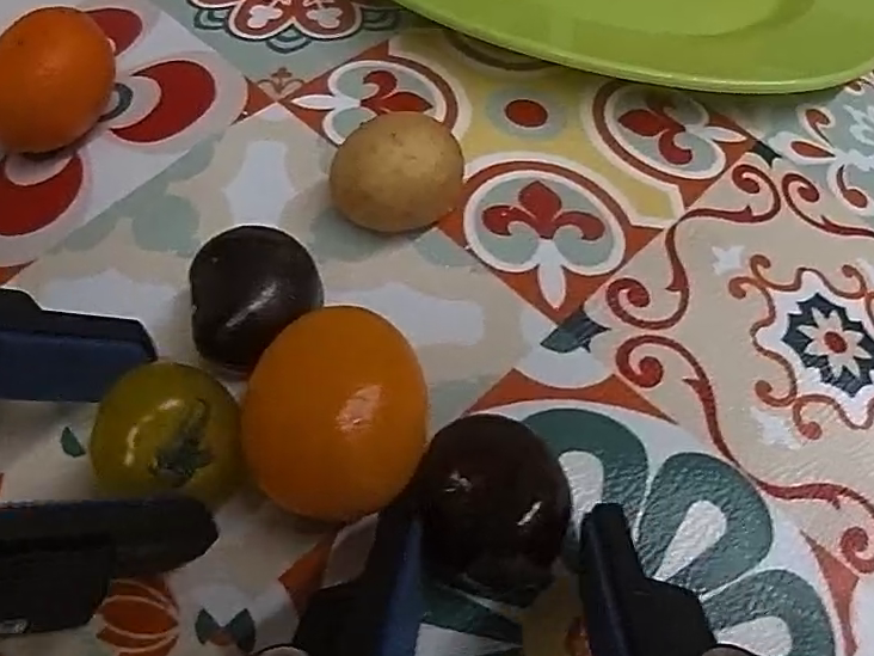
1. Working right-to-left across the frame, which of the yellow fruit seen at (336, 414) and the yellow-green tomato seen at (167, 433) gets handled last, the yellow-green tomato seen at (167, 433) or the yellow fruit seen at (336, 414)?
The yellow-green tomato.
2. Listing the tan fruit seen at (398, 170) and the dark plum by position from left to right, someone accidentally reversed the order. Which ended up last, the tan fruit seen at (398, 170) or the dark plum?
The dark plum.
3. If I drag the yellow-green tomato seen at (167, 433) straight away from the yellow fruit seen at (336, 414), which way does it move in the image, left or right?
Left.
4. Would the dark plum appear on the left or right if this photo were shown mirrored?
Right.
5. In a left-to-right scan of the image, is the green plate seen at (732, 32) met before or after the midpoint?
After.
